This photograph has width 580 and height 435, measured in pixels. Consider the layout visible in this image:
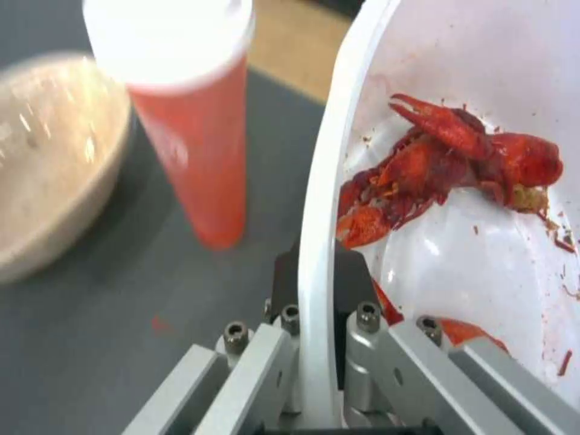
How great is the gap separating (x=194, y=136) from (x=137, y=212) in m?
0.168

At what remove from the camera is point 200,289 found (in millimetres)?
276

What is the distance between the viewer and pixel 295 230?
0.305 metres

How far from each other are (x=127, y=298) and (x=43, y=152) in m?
0.154

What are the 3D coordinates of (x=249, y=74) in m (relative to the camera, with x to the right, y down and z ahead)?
(-0.054, -0.144, 0.388)

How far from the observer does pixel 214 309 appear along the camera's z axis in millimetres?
270

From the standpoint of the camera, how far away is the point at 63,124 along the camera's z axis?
30.5 cm

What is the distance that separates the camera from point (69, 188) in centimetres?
29.1

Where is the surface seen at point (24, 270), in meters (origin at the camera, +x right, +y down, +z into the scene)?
(-0.221, 0.032, 0.242)

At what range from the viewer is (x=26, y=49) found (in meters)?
0.378

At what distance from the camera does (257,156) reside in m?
0.338

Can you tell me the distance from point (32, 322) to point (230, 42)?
26.4cm

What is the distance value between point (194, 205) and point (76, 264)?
5.60 inches

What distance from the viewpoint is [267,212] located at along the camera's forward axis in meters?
0.311

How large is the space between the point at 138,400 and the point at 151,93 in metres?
0.192

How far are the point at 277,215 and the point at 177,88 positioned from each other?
7.02 inches

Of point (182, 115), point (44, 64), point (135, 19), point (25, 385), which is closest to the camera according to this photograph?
point (135, 19)

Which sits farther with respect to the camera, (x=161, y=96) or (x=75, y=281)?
(x=75, y=281)

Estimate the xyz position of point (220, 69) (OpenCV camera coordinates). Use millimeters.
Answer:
(-35, -56, 146)

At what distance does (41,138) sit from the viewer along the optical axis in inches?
11.88

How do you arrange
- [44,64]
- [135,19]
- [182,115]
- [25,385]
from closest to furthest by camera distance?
1. [135,19]
2. [182,115]
3. [25,385]
4. [44,64]

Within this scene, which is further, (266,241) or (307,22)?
(307,22)

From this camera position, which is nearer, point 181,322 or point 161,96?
point 161,96
